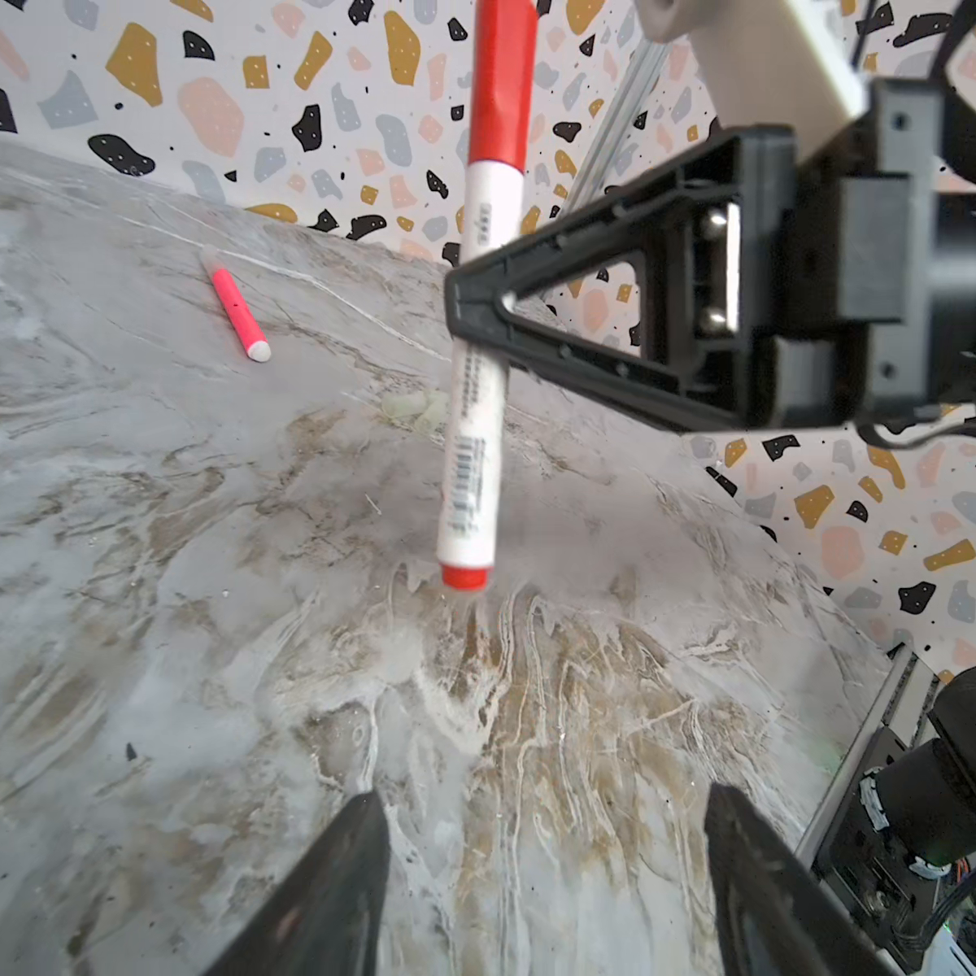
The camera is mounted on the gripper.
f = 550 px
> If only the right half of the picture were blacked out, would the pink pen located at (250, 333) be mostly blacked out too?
no
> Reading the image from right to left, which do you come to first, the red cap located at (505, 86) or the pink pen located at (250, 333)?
the red cap
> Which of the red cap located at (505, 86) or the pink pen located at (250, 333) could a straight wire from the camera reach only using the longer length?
the pink pen
